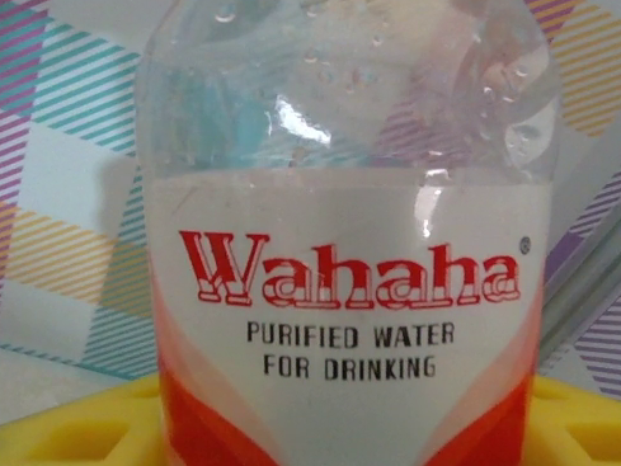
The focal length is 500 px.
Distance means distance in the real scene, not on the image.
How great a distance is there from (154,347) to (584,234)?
45.6cm

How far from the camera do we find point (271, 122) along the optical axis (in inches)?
2.49

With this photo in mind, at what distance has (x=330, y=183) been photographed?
0.053m

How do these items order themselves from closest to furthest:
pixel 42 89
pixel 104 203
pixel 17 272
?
pixel 42 89 < pixel 104 203 < pixel 17 272

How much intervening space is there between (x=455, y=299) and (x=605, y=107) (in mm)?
426

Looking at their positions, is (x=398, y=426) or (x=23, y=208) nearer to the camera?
(x=398, y=426)

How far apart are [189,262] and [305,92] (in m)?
0.026

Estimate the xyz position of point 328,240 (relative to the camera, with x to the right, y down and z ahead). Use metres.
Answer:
(0.002, 0.001, 0.052)

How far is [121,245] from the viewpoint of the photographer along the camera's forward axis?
476 millimetres

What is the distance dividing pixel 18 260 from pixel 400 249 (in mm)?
519

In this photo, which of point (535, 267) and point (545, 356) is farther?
point (545, 356)

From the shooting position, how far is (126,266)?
490 mm

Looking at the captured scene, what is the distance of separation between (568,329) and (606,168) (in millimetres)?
169

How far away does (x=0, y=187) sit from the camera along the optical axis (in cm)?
44.1

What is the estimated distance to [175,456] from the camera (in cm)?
6.7

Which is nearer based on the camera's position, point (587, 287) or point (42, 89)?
point (42, 89)

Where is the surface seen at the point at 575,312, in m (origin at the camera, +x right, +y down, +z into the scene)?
(0.264, 0.080, 0.484)

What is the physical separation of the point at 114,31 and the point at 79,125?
0.086m

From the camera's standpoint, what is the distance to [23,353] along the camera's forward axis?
54.6cm

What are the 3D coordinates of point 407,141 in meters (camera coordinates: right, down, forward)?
(0.012, -0.011, 0.059)

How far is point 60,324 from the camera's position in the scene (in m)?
0.530

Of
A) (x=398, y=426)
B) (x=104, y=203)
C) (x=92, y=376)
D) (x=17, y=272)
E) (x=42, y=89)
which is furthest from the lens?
(x=92, y=376)

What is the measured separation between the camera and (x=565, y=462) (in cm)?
6.2
